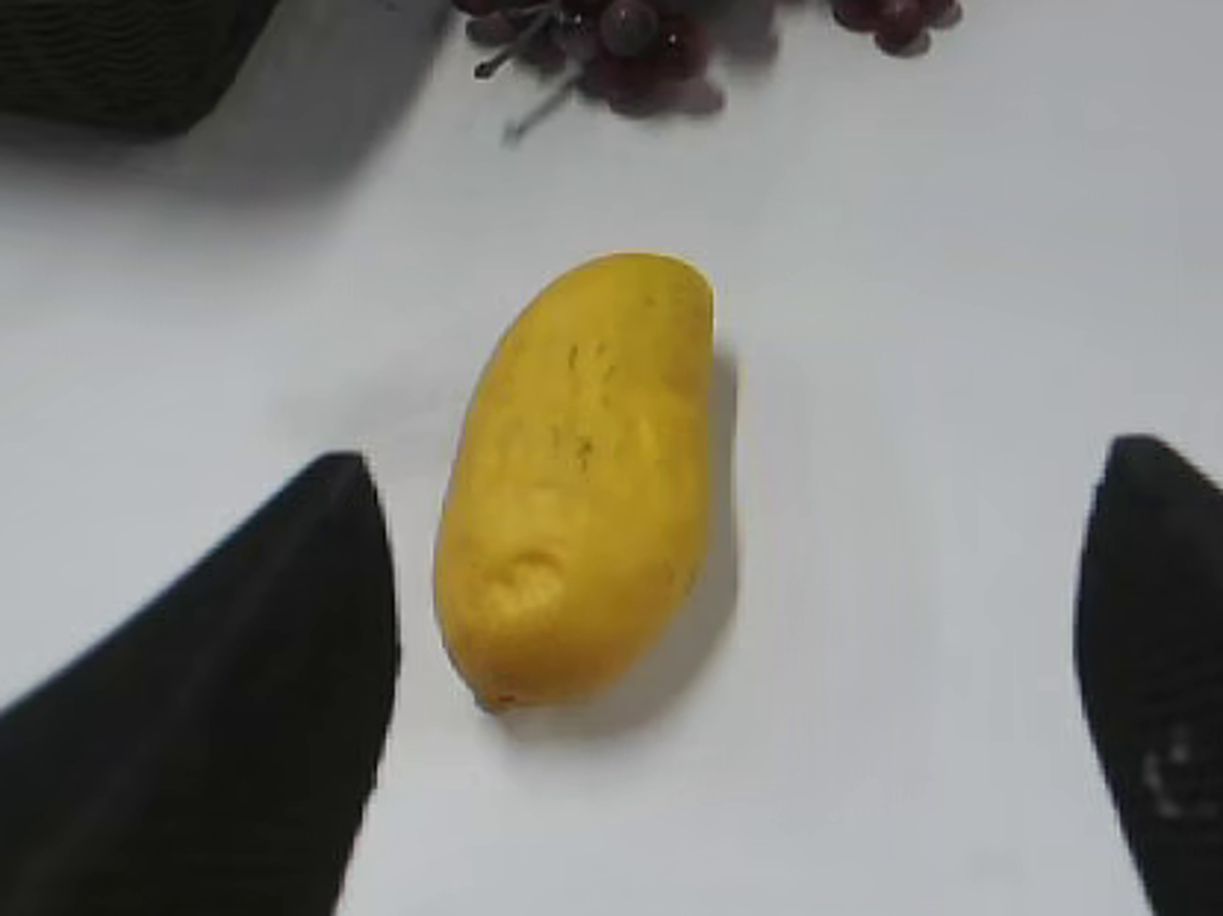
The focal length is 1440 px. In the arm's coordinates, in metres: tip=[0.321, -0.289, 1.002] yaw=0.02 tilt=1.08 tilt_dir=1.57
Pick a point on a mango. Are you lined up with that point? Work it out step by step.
Mango: pixel (573, 472)
Spot straight below the gripper: below the image
Gap right in the image ≈ -0.028 m
Gap up in the image ≈ 0.109 m
Image right, in the arm's axes = (cos(yaw), sin(yaw)) = (cos(0.02), sin(0.02)) = (1.000, 0.020)
Image up, in the arm's axes = (-sin(yaw), cos(yaw)) = (-0.020, 1.000)
Move = gap right × image right + gap up × image up = -0.028 × (1.000, 0.020) + 0.109 × (-0.020, 1.000) = (-0.030, 0.108) m
Goal = tip + move = (0.321, -0.289) + (-0.030, 0.108) = (0.291, -0.181) m
Length of the move = √((-0.030)² + 0.108²) = 0.112 m
Lined up (within 0.02 m)? 0.112 ≥ 0.02, so no
